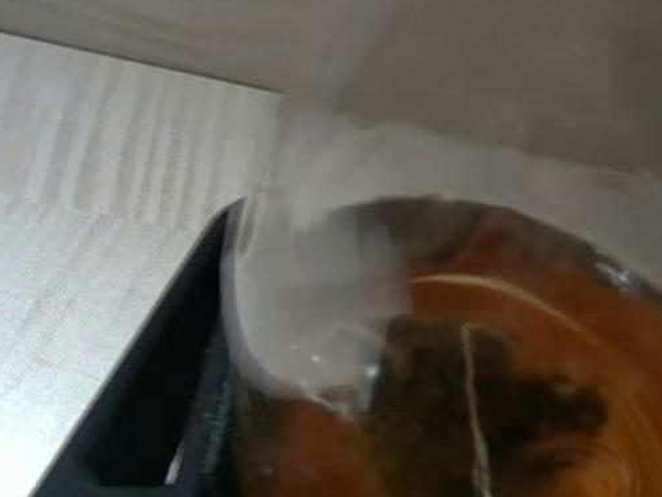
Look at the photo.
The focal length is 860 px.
**How far back from the lens is pixel (256, 167)?**
Roughly 0.304 m from the viewpoint.

**Given pixel (133, 415) and pixel (72, 141), return the one farther from the camera.**
Pixel (72, 141) is more distant.

**How far from the camera would you say pixel (11, 36) is?**
Roughly 0.331 m.

**Where along the depth axis is pixel (53, 165), counting from the camera?**
That's 0.299 m.

**What's the depth of pixel (62, 353) in this frame?**
0.257 m, roughly.

**Could you check if pixel (37, 241) is closer to the camera than 0.2 m? Write 1 for yes and 0 for no.**
0

**If I drew a straight line from pixel (37, 241) to pixel (133, 415), how long would it be?**
Somewhere around 0.203 m.

**Estimate, in the real 3D scene, the distance from pixel (62, 353) to pixel (11, 36).**
0.137 m or so.

